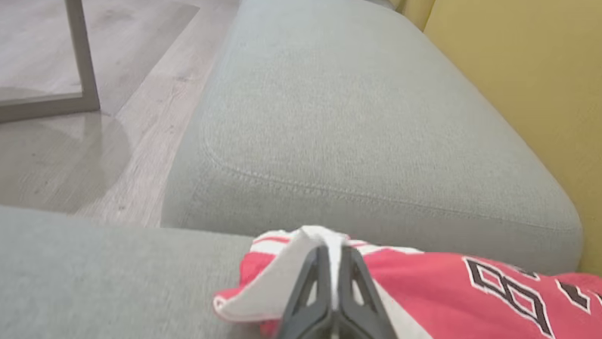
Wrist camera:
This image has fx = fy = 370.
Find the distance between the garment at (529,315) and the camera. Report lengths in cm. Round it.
about 20 centimetres

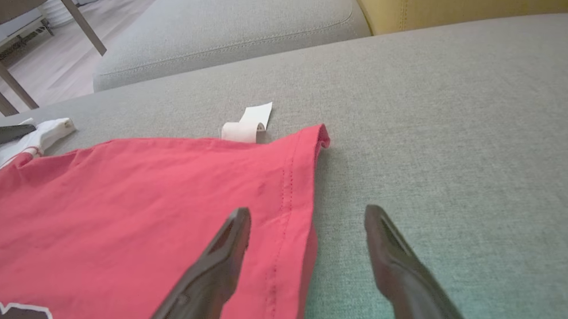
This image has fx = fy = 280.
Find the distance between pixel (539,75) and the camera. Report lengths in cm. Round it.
about 22 centimetres

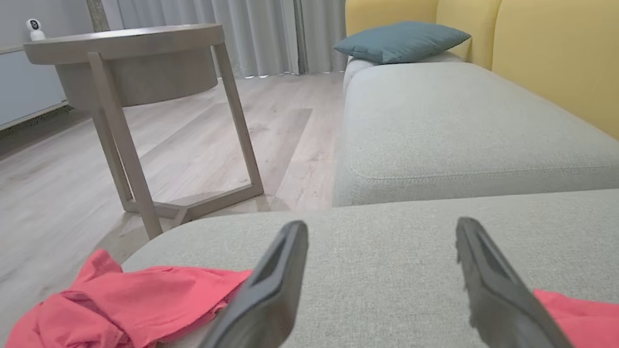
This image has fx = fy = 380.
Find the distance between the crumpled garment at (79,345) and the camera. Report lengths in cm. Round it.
about 29 centimetres

